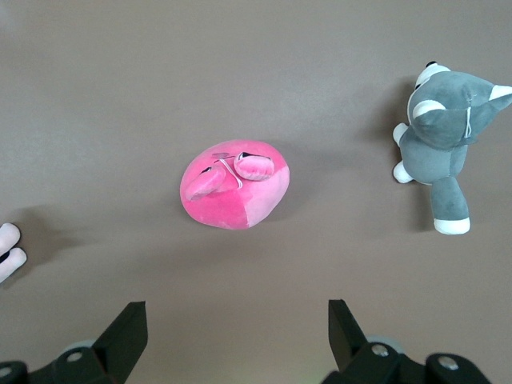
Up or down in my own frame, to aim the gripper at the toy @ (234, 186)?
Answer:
Move up.
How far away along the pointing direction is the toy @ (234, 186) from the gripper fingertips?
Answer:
298 millimetres in the pointing direction.
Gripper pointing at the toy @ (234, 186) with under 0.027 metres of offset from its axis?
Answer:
no
